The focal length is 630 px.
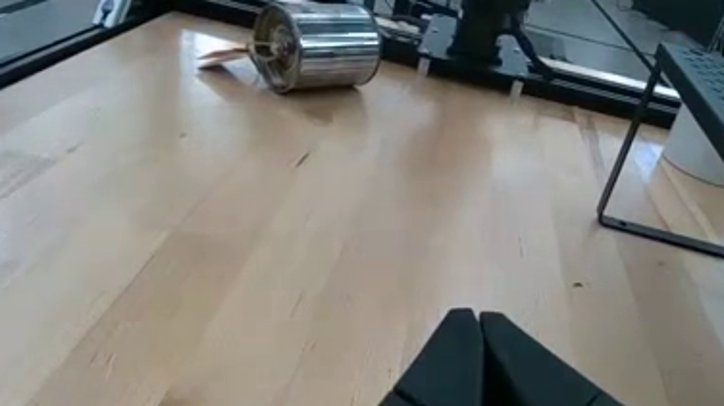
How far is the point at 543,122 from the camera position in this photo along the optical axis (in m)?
0.622

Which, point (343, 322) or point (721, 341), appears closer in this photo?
point (343, 322)

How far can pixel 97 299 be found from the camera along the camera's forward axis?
12.02 inches

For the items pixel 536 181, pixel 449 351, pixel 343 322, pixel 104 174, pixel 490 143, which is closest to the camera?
pixel 449 351

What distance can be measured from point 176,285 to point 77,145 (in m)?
0.157

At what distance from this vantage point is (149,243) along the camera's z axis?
1.146ft

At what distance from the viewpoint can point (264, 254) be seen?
14.01 inches

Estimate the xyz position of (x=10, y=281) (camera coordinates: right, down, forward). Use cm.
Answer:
(-16.3, 3.7, 30.7)

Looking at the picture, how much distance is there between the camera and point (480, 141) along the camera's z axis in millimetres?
550

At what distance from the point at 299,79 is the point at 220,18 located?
21.6 cm

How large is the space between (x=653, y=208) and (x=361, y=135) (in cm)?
24.9

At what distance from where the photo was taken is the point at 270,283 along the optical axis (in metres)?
0.335

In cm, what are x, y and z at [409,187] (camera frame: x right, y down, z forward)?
(3.5, -1.1, 45.6)

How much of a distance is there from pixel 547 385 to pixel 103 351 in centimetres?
24.9

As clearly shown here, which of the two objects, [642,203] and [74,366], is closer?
[74,366]

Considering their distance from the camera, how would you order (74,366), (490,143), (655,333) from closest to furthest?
(74,366)
(655,333)
(490,143)

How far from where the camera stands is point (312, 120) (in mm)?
526

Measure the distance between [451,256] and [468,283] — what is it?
27mm

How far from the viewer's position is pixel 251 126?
497 millimetres

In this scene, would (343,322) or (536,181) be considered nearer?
(343,322)

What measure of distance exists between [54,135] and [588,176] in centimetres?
40.9

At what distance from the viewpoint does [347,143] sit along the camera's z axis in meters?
0.501

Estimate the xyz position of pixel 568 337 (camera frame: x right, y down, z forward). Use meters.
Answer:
(0.116, 0.075, 0.335)
